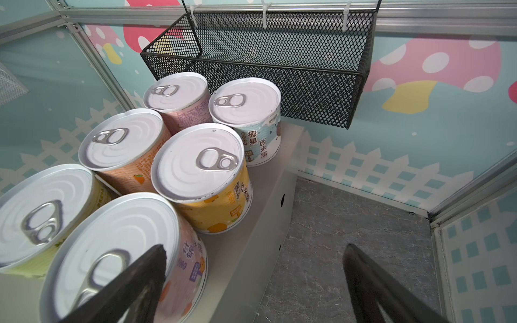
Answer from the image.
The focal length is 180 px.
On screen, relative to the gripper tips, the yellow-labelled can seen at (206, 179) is higher.
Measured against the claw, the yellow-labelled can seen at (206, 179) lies left.
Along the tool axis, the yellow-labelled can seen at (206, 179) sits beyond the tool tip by 5.0 cm.
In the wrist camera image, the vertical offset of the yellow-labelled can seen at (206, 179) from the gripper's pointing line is 1.2 cm up.
